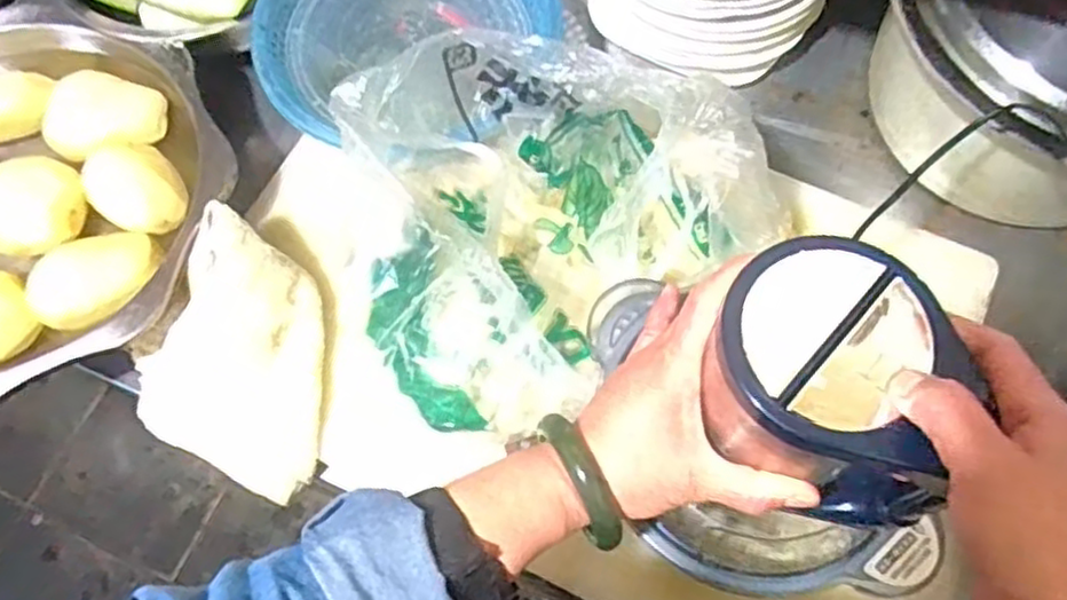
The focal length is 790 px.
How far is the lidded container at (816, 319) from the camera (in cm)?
38.4
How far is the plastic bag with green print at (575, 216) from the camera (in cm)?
55.0
